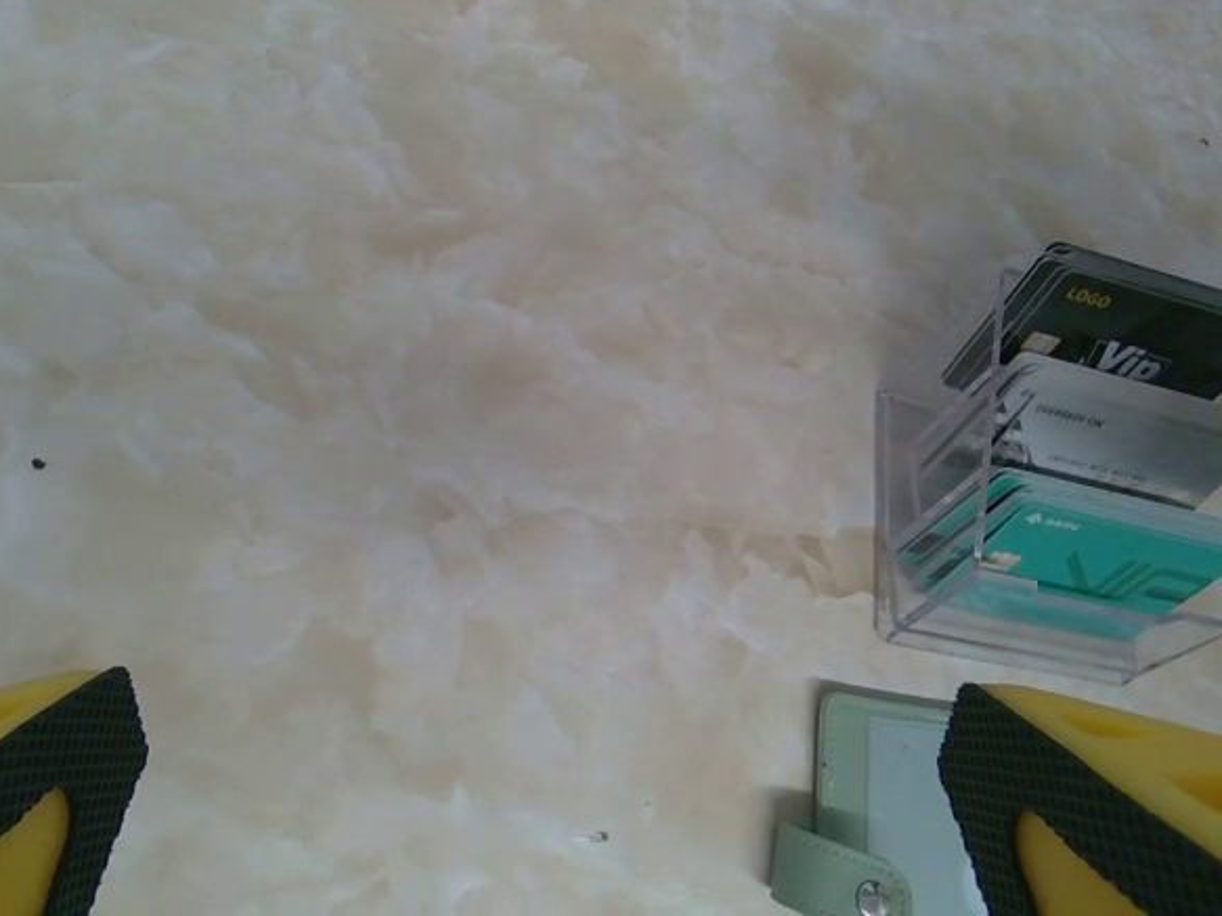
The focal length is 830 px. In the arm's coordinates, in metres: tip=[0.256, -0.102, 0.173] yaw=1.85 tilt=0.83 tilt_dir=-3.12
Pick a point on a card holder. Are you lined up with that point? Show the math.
Card holder: pixel (1046, 543)
Where the gripper would land if lowered vertically: (391, 714)
Offset right in the picture: about 0.199 m
Offset up in the picture: about 0.053 m
Picture right, in the arm's axes = (cos(yaw), sin(yaw)) = (cos(1.85), sin(1.85)) = (-0.276, 0.961)
Picture up, in the arm's axes = (-sin(yaw), cos(yaw)) = (-0.961, -0.276)
Move = offset right * picture right + offset up * picture up = 0.199 * (-0.276, 0.961) + 0.053 * (-0.961, -0.276) = (-0.106, 0.177) m
Target = tip + move = (0.256, -0.102) + (-0.106, 0.177) = (0.150, 0.075) m
Length of the move = sqrt((-0.106)^2 + 0.177^2) = 0.206 m
Lined up (within 0.02 m)? 0.206 >= 0.02, so no
